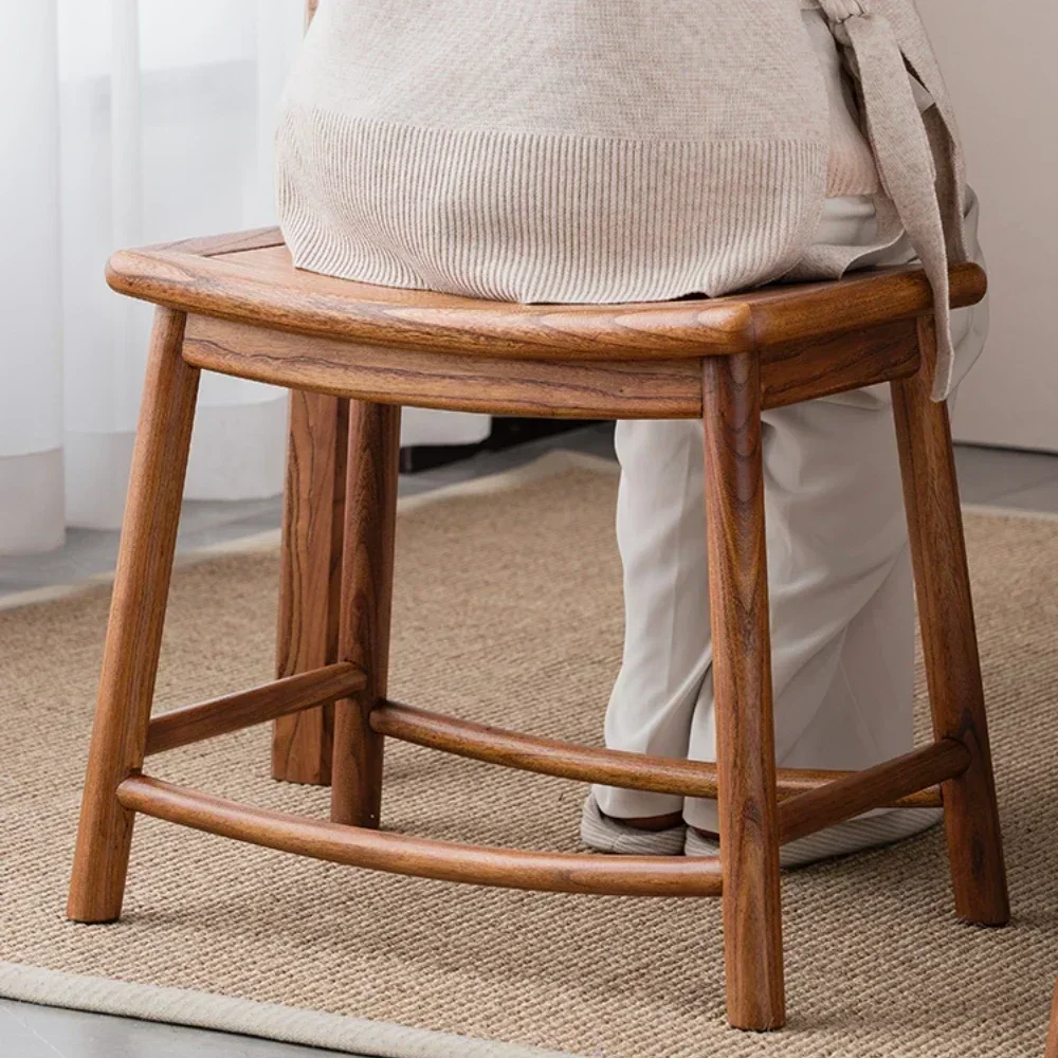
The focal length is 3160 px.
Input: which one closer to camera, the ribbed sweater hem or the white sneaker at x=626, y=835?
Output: the ribbed sweater hem
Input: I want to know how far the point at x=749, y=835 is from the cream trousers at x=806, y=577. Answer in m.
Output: 0.38 metres
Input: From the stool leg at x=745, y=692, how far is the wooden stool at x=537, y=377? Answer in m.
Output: 0.23 metres
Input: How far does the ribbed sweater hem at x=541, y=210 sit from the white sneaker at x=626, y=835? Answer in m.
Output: 0.62 metres
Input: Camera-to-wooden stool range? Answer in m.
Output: 1.91 metres
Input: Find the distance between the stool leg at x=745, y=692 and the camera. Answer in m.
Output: 1.92 metres
